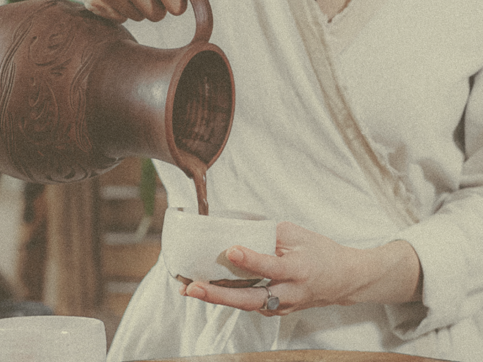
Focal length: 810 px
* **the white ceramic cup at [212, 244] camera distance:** 0.726 meters
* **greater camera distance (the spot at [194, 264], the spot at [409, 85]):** the spot at [409, 85]
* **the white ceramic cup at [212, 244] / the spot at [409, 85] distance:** 0.333 meters
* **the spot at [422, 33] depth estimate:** 0.923 meters
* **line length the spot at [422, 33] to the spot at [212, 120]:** 0.279 meters
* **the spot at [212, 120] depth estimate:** 0.815 meters
